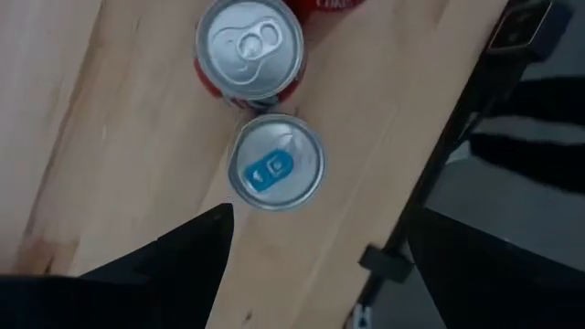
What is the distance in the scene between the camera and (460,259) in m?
0.08

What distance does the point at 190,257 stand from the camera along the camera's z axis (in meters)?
0.07

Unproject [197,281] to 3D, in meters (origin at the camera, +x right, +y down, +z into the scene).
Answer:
(-0.025, 0.030, 0.076)

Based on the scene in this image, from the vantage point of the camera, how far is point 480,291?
7.0 cm

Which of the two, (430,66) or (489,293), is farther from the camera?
(430,66)

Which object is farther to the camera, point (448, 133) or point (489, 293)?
point (448, 133)

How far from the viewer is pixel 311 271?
31.9cm

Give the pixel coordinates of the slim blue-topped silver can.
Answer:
(275, 163)

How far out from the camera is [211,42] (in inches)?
5.89

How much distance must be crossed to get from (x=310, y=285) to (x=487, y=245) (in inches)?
10.81

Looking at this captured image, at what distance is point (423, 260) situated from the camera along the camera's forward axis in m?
0.09

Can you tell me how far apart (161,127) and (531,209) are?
411mm

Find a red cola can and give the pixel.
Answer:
(249, 47)

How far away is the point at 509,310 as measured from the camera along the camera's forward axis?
6.2cm

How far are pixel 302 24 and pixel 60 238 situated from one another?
300mm

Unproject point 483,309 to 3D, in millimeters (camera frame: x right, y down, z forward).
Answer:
(44, 34, 69)

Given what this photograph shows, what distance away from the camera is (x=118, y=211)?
0.912 ft

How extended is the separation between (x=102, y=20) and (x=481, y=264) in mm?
307

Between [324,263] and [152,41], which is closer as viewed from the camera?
[152,41]
